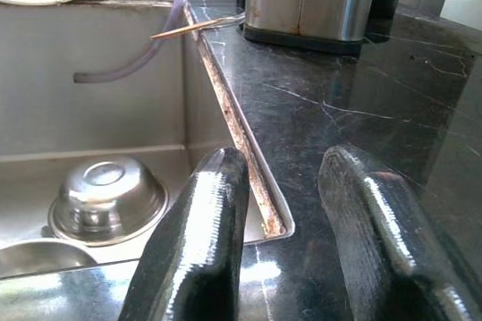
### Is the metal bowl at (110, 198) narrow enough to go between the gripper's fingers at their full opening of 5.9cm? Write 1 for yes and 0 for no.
0

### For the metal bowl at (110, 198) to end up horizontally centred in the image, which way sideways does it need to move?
right

